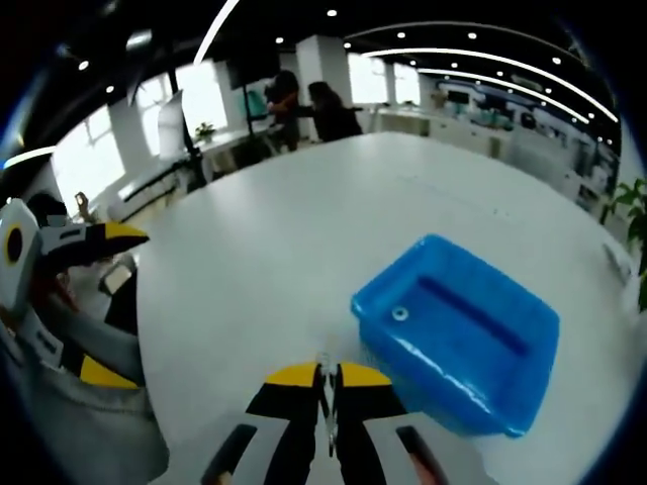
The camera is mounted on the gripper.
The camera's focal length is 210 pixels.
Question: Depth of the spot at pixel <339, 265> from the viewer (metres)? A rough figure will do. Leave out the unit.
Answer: 0.26

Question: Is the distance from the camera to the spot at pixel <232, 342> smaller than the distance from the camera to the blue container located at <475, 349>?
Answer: no

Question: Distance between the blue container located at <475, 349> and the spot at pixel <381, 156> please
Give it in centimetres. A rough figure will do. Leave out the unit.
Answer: 59

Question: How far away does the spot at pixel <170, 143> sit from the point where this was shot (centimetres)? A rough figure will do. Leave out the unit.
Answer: 54

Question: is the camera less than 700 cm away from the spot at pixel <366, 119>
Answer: yes

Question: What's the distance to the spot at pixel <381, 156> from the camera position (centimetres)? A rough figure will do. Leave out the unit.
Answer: 59

